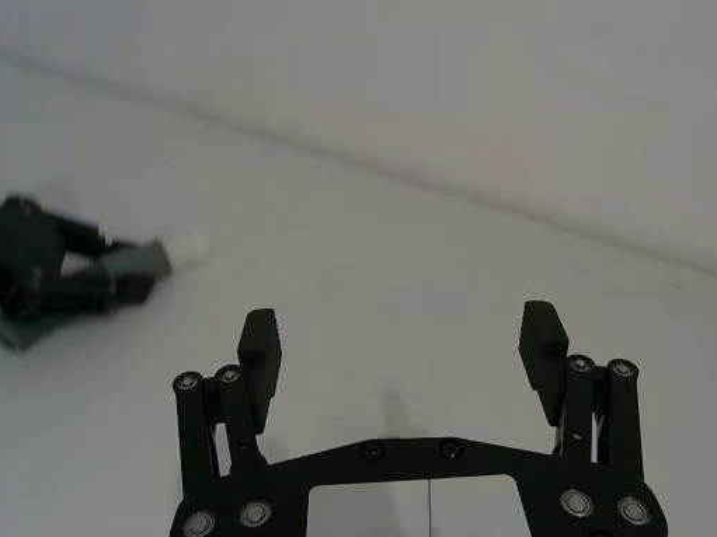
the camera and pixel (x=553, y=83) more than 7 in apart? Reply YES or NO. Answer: YES
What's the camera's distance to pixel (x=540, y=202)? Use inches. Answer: 16.9 in
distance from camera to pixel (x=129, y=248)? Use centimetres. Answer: 32.1 cm
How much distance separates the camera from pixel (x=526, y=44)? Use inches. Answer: 14.4 in
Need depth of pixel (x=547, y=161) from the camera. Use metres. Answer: 0.408 m
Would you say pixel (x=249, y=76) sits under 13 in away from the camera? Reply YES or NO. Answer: NO
